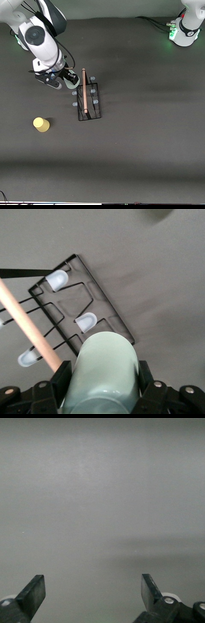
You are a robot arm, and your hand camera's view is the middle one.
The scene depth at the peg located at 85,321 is 209 mm.
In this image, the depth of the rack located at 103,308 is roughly 360 mm.
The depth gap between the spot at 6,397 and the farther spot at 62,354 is 292 mm.
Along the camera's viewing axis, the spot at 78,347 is 388 mm out.
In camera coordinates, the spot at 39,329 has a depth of 386 mm.
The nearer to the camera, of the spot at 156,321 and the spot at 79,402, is the spot at 79,402.
